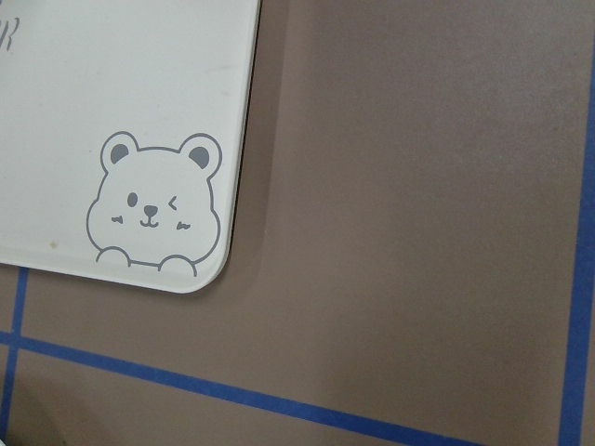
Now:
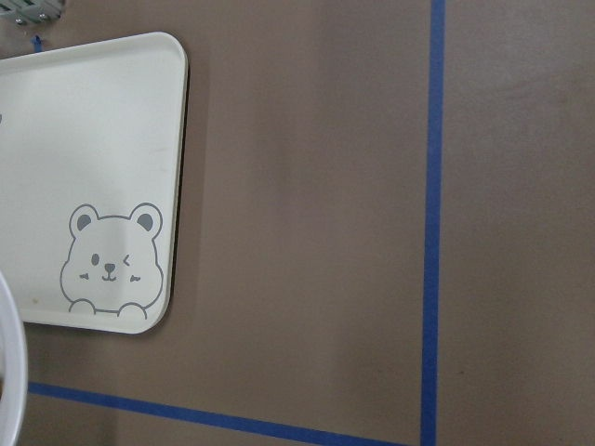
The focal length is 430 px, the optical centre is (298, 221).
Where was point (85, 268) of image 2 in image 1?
[119, 209]
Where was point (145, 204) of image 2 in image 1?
[200, 135]
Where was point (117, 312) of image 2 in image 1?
[158, 266]
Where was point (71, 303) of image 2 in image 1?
[99, 251]
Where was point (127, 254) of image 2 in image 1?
[174, 195]
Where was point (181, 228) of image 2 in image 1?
[246, 167]
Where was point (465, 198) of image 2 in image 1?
out of view
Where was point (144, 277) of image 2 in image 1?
[195, 225]
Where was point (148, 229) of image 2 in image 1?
[202, 165]
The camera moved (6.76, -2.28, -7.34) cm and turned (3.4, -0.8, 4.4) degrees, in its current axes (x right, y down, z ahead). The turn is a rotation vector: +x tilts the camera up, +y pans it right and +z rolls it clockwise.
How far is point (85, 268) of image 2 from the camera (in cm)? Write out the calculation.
In image 1: (119, 209)
Lens distortion: small
With the camera's turn undone = (119, 209) rotated by (-3.4, 0.8, -4.4) degrees = (126, 248)
Disparity in x = 126 - 85 = 41 px
Pixels from centre = 126 - 298 = -172 px
Depth = (focal length * move right - pixels from centre * move ahead) / disparity = (430 * 6.76 - (-172) * (-7.34)) / 41 = (2906.8 - 1262.48) / 41 = 1644.32 / 41 = 40.1 cm
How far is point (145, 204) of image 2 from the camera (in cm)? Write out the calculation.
In image 1: (200, 135)
Lens distortion: small
With the camera's turn undone = (200, 135) rotated by (-3.4, 0.8, -4.4) degrees = (202, 169)
Disparity in x = 202 - 145 = 57 px
Pixels from centre = 202 - 298 = -96 px
Depth = (focal length * move right - pixels from centre * move ahead) / disparity = (430 * 6.76 - (-96) * (-7.34)) / 57 = (2906.8 - 704.64) / 57 = 2202.16 / 57 = 38.6 cm
